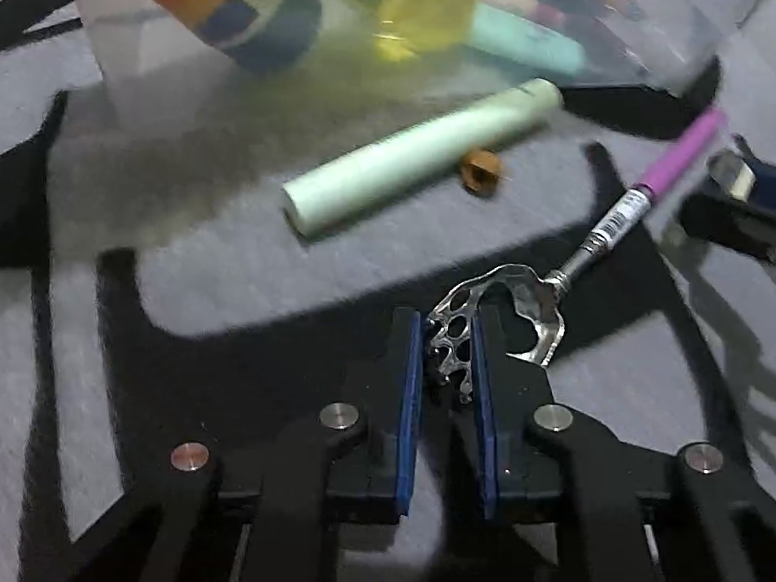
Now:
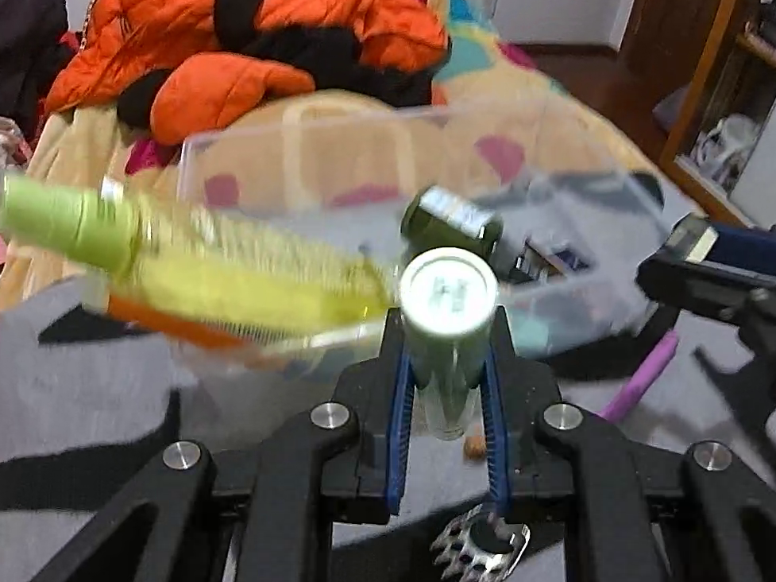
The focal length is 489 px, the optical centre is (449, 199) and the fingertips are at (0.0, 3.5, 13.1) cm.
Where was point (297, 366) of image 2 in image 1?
[236, 14]
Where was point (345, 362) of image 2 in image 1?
[311, 30]
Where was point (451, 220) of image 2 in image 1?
out of view
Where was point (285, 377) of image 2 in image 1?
[216, 41]
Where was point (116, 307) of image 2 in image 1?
out of view
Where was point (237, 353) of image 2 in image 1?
out of view
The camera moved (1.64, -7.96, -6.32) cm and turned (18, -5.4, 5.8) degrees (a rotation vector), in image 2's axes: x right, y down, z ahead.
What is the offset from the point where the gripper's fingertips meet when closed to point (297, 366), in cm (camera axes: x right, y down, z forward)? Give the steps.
Same point in image 1: (236, 14)
Lens distortion: too large to triangulate
Depth ≈ 18.9 cm
Right of the camera ≈ -6.4 cm
Down from the camera ≈ 7.0 cm
From the fingertips = (right, down, depth) - fingertips = (-6.4, 7.0, 18.9) - (0.0, 3.5, 13.1) = (-6.4, 3.5, 5.8) cm
Would the fingertips close on that exact spot? no
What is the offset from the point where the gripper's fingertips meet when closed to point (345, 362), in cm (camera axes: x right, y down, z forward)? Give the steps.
Same point in image 1: (311, 30)
Lens distortion: too large to triangulate
Depth ≈ 19.5 cm
Right of the camera ≈ -4.4 cm
Down from the camera ≈ 6.9 cm
From the fingertips = (right, down, depth) - fingertips = (-4.4, 6.9, 19.5) - (0.0, 3.5, 13.1) = (-4.4, 3.4, 6.4) cm
Would the fingertips close on that exact spot? no
